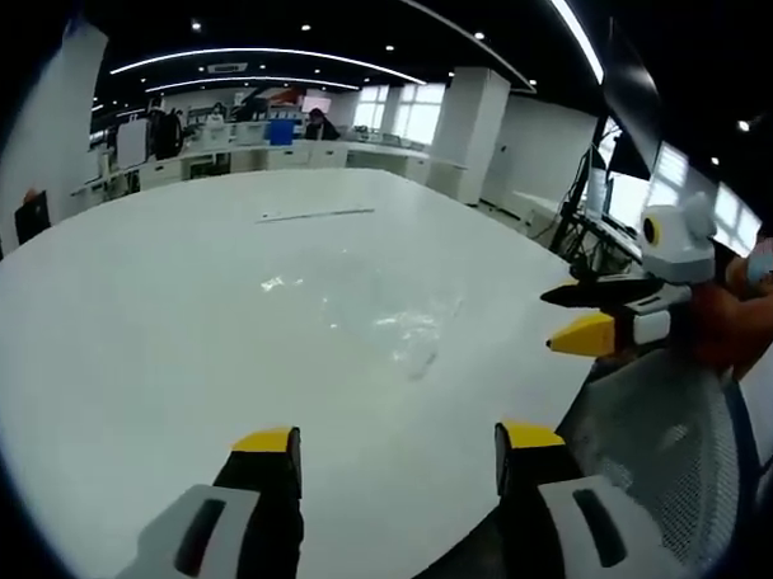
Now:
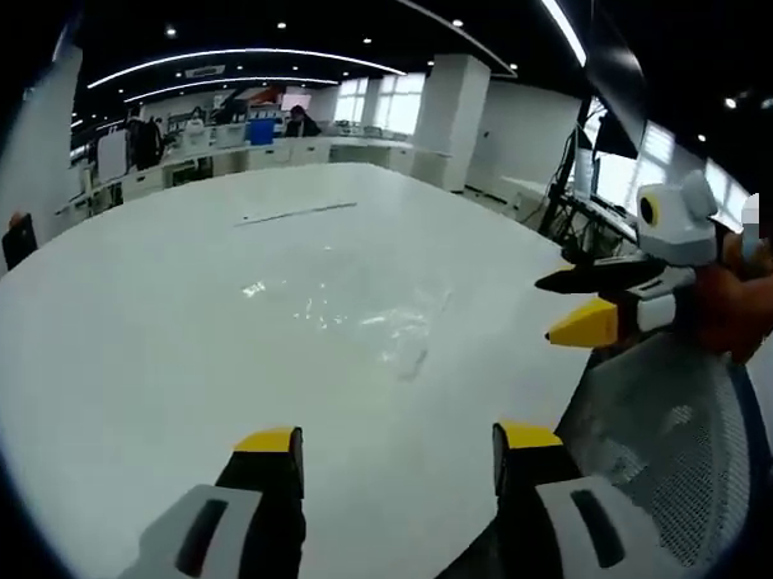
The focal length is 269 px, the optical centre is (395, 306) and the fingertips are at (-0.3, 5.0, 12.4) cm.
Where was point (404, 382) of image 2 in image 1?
[413, 382]
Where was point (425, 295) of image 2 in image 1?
[437, 302]
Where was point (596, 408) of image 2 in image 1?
[594, 421]
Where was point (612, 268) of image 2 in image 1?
[613, 285]
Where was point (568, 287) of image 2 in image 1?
[572, 301]
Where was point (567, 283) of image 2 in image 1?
[570, 297]
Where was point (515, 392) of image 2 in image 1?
[517, 397]
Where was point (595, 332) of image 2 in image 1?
[593, 341]
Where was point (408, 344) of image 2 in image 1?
[419, 346]
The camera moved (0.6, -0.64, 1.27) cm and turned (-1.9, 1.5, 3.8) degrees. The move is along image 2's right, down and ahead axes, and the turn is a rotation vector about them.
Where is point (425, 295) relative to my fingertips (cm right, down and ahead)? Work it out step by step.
In image 1: (437, 302)
Lens distortion: small
With the camera's turn undone = (437, 302) rotated by (1.9, -1.5, -3.8) degrees = (429, 291)
Shift in x = 429 − 425 = 4 px, too small to triangulate
Estimated depth ≈ 36.5 cm
Right of the camera = (x − centre x) × depth / focal length = (425 − 395) × 36.5 / 269 = 4.1 cm
Down from the camera = (y − centre y) × depth / focal length = (295 − 306) × 36.5 / 269 = -1.5 cm
Offset = (right, down, depth) − fingertips = (4.1, -1.5, 36.5) − (-0.3, 5.0, 12.4) = (4.4, -6.5, 24.1) cm
Would closing now pinch that exact spot? no
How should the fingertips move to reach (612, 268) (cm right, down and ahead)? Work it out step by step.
In image 1: (613, 285)
Lens distortion: too large to triangulate
Estimated depth ≈ 19.0 cm
Right of the camera ≈ 20.5 cm
Down from the camera ≈ -3.6 cm
Offset = (right, down, depth) − fingertips = (20.5, -3.6, 19.0) − (-0.3, 5.0, 12.4) = (20.8, -8.6, 6.6) cm
Would closing now pinch that exact spot? no
